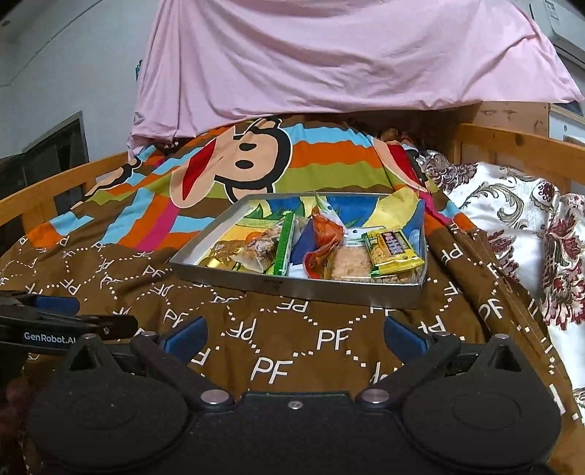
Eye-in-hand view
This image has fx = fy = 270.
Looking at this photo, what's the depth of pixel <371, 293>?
0.273 metres
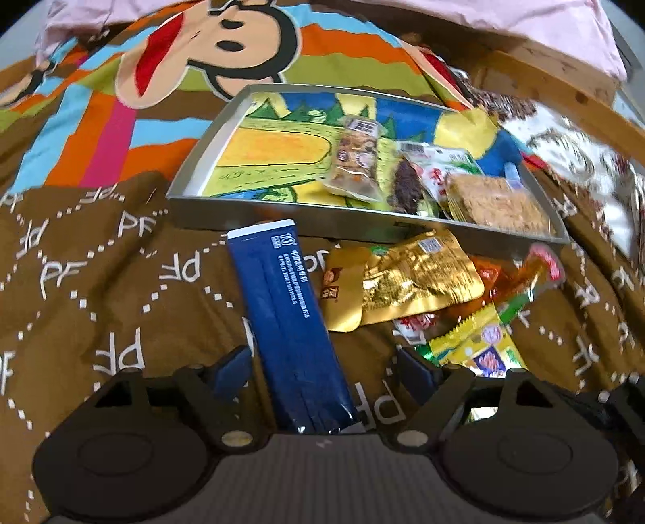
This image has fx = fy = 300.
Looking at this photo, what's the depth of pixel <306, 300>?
0.163 metres
